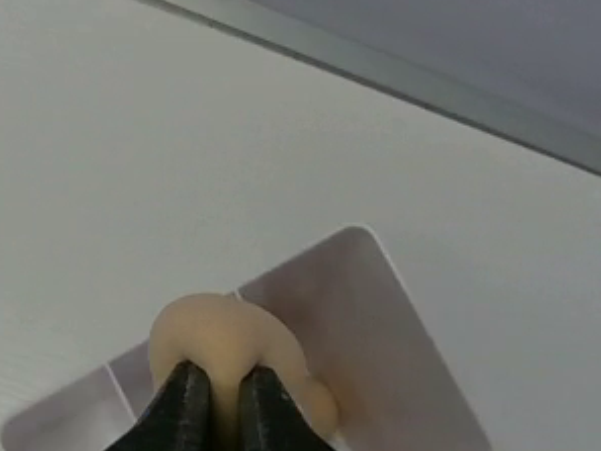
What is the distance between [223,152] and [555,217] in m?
0.188

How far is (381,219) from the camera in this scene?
1.410 feet

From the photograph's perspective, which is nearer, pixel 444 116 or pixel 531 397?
pixel 531 397

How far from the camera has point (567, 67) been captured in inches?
18.03

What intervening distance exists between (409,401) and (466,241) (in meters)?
0.156

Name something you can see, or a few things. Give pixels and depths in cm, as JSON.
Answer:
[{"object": "wall rail", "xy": [393, 89], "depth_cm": 46.3}, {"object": "white tray", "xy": [393, 363], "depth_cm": 30.1}, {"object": "beige egg-shaped sponge", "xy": [227, 328], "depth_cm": 14.0}]

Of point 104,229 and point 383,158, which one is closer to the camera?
point 104,229

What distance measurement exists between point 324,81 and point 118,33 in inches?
4.52

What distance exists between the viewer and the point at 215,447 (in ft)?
0.413

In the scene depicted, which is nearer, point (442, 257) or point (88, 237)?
point (88, 237)

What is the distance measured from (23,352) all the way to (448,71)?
289mm

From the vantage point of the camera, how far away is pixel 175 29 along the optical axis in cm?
43.3

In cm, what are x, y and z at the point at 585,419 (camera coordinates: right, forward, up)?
(14.7, 42.3, -10.1)

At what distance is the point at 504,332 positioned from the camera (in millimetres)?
427

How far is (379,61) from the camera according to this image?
18.45 inches

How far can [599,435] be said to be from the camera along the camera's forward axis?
42.2cm

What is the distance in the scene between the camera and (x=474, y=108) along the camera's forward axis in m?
0.476

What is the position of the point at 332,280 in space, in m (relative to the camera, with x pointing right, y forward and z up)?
(0.012, 0.313, -0.022)
